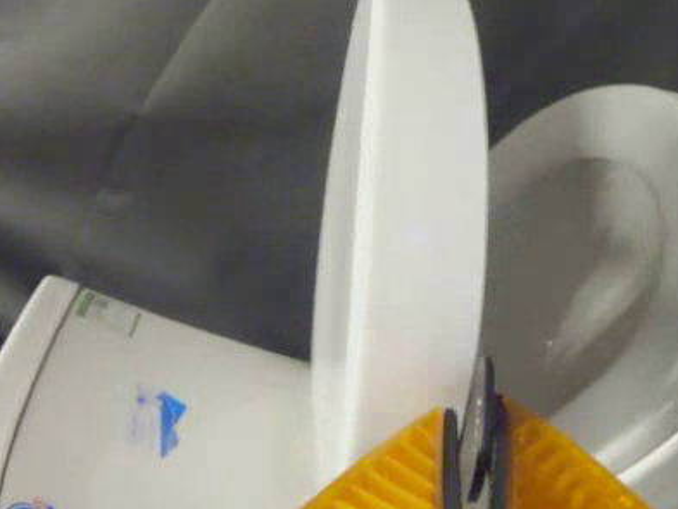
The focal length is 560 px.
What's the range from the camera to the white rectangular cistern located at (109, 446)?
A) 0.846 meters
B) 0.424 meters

B)

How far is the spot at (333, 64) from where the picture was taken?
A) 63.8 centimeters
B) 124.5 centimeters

A)

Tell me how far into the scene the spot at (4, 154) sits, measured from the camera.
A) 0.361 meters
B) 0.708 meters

B)

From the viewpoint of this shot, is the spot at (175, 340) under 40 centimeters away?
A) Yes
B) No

B)

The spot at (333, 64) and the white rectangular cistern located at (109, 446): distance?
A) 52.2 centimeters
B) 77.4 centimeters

A)

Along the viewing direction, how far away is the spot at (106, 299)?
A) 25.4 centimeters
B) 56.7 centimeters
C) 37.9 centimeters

B)

